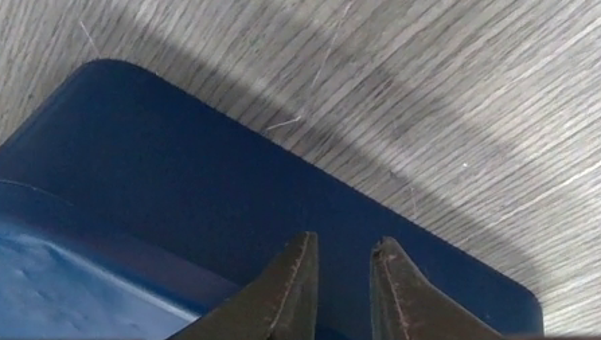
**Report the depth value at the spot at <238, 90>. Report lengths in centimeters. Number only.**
17.1

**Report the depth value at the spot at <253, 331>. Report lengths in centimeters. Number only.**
8.4

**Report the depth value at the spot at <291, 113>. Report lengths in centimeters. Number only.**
17.2

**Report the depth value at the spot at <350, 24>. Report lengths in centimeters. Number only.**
14.7

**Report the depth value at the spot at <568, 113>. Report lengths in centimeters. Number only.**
14.6

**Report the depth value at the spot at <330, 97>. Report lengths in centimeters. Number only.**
16.4

